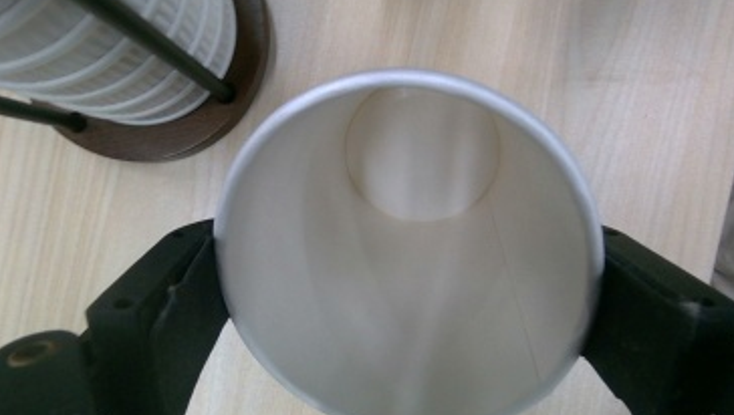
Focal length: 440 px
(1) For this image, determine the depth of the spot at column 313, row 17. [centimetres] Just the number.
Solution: 18.9
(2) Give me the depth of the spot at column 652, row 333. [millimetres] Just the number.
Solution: 66
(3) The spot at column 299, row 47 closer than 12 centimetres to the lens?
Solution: No.
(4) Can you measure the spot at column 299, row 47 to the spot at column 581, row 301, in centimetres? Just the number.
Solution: 15.4
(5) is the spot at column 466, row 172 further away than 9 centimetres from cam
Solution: Yes.
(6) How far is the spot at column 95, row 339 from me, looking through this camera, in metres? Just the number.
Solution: 0.059
